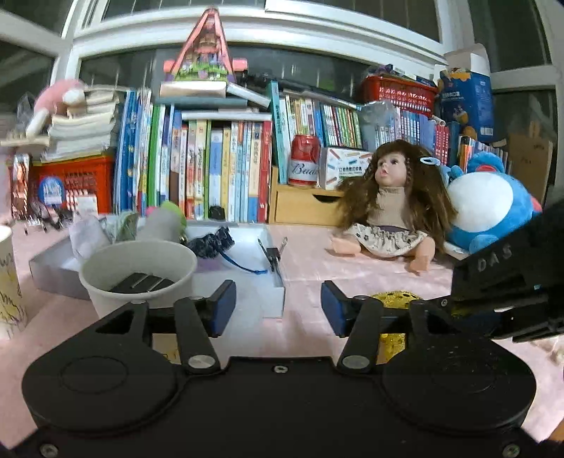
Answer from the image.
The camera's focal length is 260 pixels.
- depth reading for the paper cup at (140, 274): 15.9 centimetres
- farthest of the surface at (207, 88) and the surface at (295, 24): The surface at (295, 24)
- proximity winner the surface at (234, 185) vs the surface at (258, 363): The surface at (258, 363)
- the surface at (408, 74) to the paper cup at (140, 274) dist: 74.4 centimetres
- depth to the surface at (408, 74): 57.1 centimetres
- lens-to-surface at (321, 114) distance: 59.7 centimetres
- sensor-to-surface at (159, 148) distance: 52.3 centimetres
